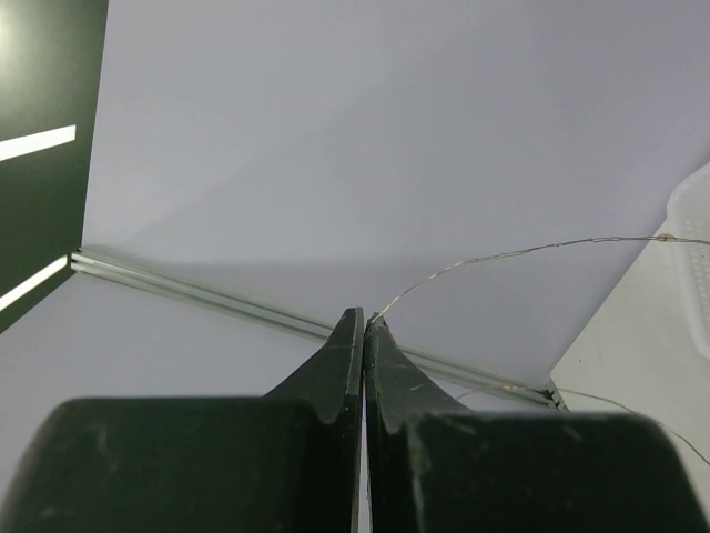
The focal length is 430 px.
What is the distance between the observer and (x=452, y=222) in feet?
2.464

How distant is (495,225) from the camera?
754 millimetres

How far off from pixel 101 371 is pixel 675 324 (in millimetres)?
845

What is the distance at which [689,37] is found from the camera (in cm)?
61.8

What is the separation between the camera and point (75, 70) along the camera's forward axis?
2.285 m

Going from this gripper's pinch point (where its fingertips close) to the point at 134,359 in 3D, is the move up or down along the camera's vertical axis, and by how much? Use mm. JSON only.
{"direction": "down", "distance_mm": 118}

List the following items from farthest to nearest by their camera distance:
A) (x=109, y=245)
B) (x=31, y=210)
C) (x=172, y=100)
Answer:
(x=31, y=210), (x=109, y=245), (x=172, y=100)

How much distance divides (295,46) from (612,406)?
76.2 cm

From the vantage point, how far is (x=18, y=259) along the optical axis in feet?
7.567

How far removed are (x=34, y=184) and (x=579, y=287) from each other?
2.618 metres

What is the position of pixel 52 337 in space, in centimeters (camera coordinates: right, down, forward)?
(-44.6, 10.1, 62.1)

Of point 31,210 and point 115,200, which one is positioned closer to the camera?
point 115,200

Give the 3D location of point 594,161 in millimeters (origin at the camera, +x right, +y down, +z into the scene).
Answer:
(381, -172, 701)

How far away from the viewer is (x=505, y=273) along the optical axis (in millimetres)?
794

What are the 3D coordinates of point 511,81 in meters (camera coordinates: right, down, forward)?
(0.228, -0.280, 0.649)

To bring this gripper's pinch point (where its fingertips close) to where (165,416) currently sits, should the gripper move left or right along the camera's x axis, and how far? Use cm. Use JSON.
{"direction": "left", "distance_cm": 1.6}

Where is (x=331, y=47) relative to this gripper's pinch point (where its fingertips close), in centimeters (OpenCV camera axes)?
(-4.4, -34.1, 48.1)

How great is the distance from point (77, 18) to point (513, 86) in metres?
2.462

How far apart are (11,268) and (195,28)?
7.692ft

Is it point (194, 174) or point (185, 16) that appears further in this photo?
point (194, 174)

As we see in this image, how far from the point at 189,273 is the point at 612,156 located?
756 millimetres

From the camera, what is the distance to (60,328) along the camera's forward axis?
0.639 meters

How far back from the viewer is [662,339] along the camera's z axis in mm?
664

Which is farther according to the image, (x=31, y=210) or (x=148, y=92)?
(x=31, y=210)

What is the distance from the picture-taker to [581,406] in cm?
77.9

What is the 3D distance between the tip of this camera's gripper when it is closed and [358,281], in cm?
65.4

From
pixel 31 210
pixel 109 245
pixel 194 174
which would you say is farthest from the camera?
pixel 31 210
